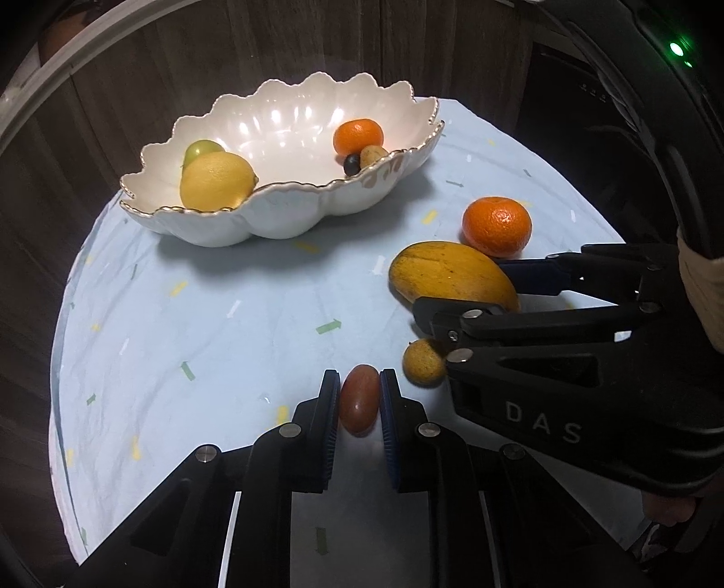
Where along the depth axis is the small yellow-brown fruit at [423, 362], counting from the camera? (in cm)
12

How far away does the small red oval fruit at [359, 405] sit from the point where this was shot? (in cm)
11

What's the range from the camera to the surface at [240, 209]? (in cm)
12

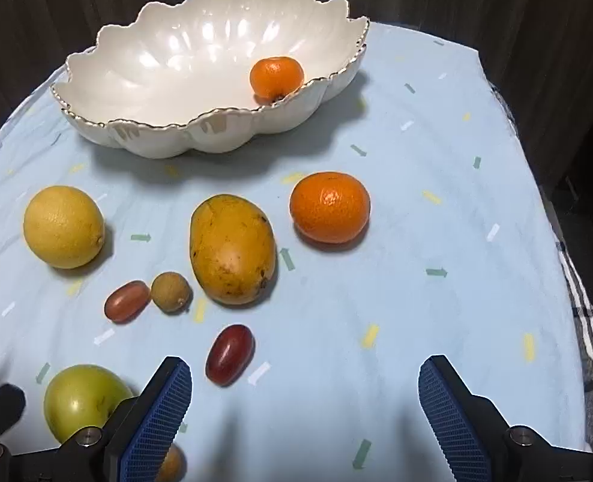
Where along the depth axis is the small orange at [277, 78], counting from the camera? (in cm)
28

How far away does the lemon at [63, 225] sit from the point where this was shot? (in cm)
19

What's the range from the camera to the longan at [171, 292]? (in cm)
20

